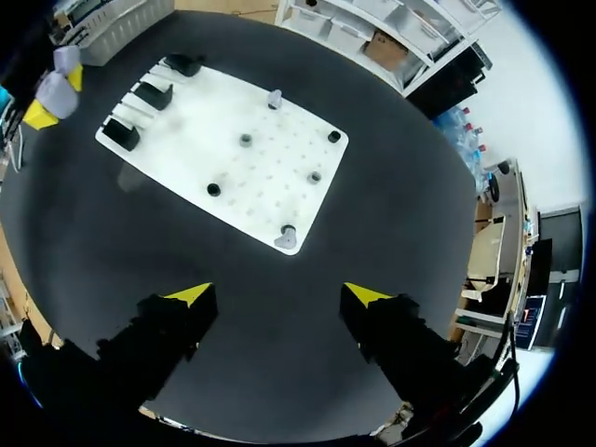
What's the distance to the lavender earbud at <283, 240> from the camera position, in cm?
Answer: The depth is 16.0 centimetres.
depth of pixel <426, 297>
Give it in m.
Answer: Looks like 0.234 metres.
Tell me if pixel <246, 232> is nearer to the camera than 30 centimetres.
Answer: yes
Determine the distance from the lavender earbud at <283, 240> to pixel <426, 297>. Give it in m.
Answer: Best guess: 0.261 metres.
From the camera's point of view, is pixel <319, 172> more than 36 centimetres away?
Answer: no
